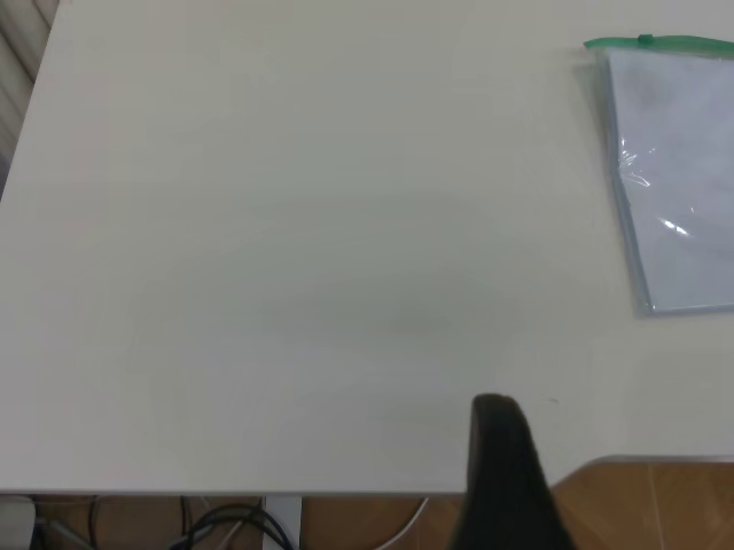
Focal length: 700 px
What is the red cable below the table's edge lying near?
There is no red cable there; the cables visible below the table's edge are black and whitish.

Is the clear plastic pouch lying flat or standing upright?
It is lying flat.

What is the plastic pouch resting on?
The pouch is resting on the white tabletop.

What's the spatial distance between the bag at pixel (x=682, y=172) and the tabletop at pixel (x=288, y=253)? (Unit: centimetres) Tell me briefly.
They're about 30.7 centimetres apart.

